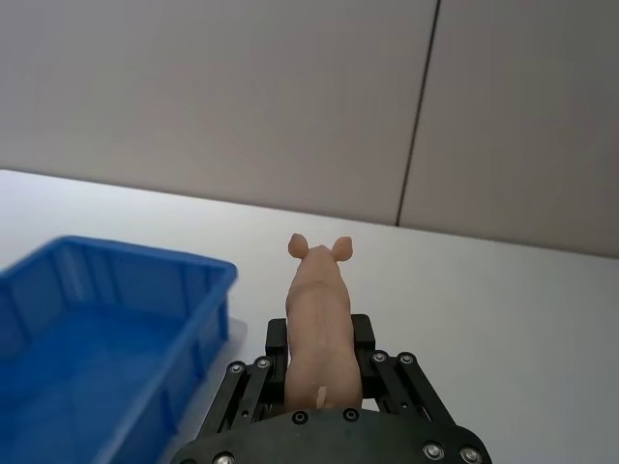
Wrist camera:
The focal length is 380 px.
Given the surface at (87, 33) and the pale pink pig at pixel (319, 291), return the one farther from the camera. Answer in a sentence.

The surface at (87, 33) is further.

Say whether the surface at (580, 211) is located less than 9 inches from the camera that shot this.

nope

What distance is the surface at (362, 253) from the camera at? Answer in a sentence.

The surface at (362, 253) sits about 19.1 inches away.

the surface at (263, 104) or the surface at (421, 380) nearer to camera
Tell me briefly.

Closer: the surface at (421, 380)

